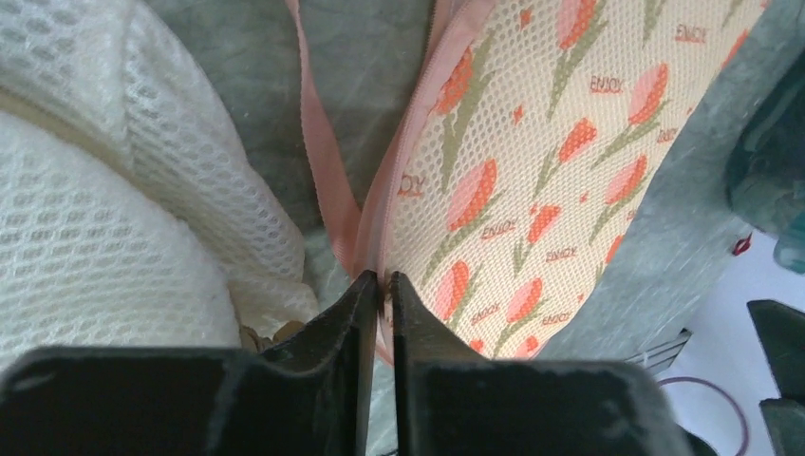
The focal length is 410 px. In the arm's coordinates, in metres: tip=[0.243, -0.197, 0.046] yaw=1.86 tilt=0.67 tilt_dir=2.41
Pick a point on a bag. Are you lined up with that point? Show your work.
Bag: pixel (563, 85)
Going straight down, the gripper lands at: (360, 254)
Error right in the picture ~ 0.084 m
Error up in the picture ~ 0.058 m
Picture right, in the arm's axes = (cos(yaw), sin(yaw)) = (cos(1.86), sin(1.86)) = (-0.285, 0.958)
Picture up, in the arm's axes = (-sin(yaw), cos(yaw)) = (-0.958, -0.285)
Move = error right * picture right + error up * picture up = 0.084 * (-0.285, 0.958) + 0.058 * (-0.958, -0.285) = (-0.080, 0.064) m
Target = tip + move = (0.243, -0.197) + (-0.080, 0.064) = (0.163, -0.133) m
Distance to move = sqrt((-0.080)**2 + 0.064**2) = 0.102 m
Lined up (within 0.02 m)? 0.102 >= 0.02, so no
